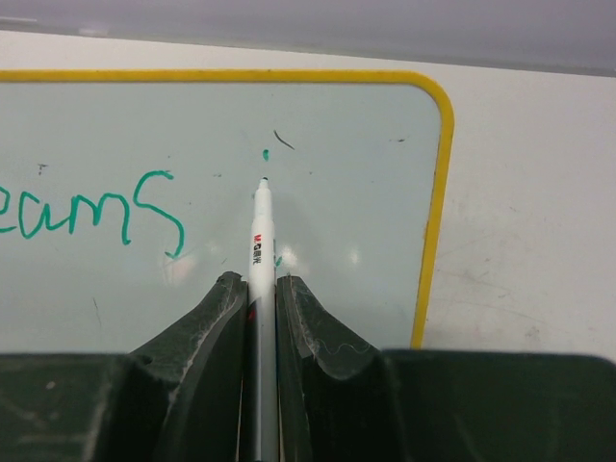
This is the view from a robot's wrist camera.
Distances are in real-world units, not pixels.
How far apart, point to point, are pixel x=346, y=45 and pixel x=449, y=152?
Looks like 51.2 centimeters.
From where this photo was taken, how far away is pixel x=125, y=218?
Depth: 22.0 centimeters.
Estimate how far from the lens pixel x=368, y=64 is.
That's 61.3 centimeters.
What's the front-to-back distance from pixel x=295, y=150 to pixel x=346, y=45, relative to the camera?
Around 44.2 centimeters deeper.
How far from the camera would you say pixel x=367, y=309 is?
Maybe 23.3 centimeters.
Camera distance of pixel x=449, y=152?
Roughly 20.1 centimeters from the viewpoint.
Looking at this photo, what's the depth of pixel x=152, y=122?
About 20.3 centimeters.
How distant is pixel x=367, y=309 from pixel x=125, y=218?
It comes to 14.2 centimeters.
